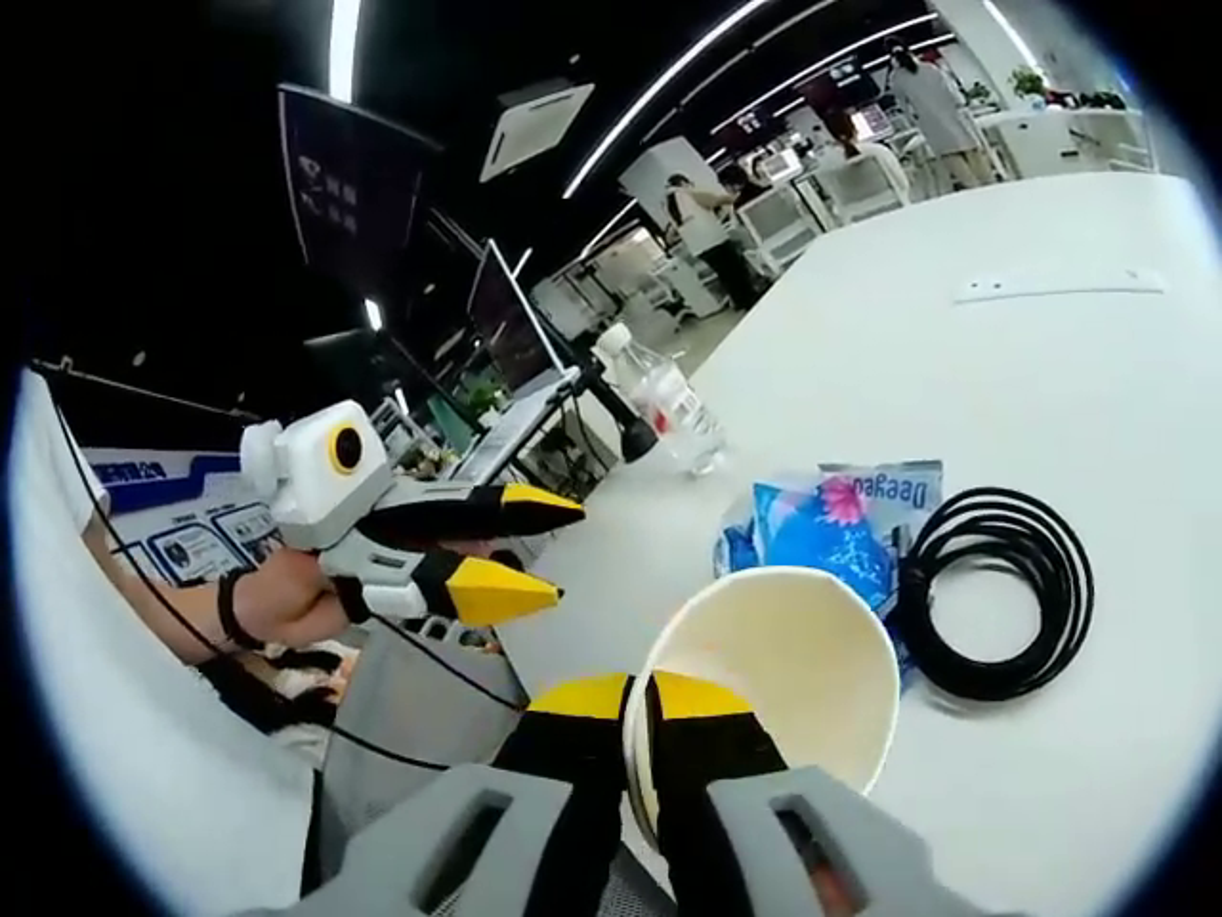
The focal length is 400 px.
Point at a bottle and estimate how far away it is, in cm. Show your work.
Pixel: (655, 386)
Edges: (611, 327), (714, 464)
Size in pixels = √((714 - 611)² + (464 - 327)²) = 171 px
Actual size ≈ 17.5 cm
Depth = focal length · actual size / size in pixels = 400 · 17.5 / 171 = 40.9 cm
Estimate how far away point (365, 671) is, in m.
0.29
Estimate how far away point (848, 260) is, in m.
0.60
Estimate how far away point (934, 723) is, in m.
0.12
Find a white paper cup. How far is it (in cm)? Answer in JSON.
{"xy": [787, 639], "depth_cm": 10.6}
